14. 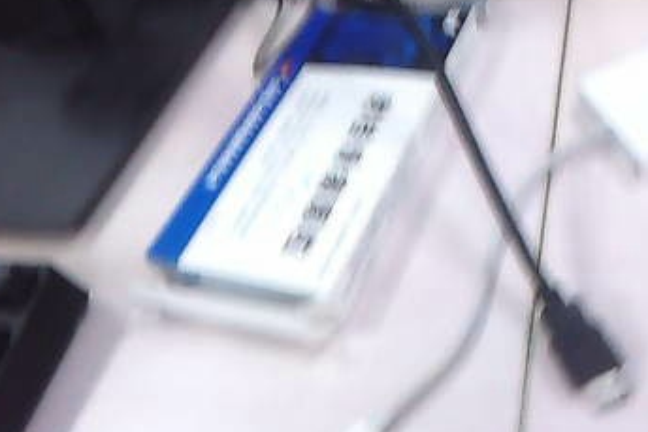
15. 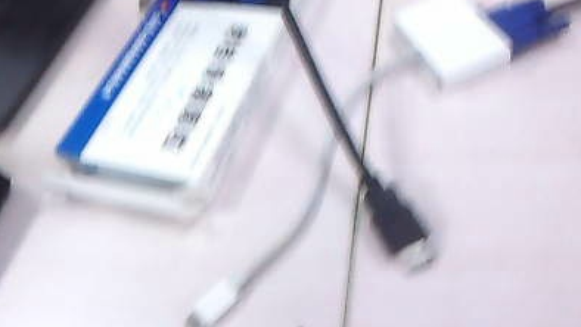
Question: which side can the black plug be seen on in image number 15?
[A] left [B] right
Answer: B

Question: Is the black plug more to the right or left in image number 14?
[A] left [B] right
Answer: B

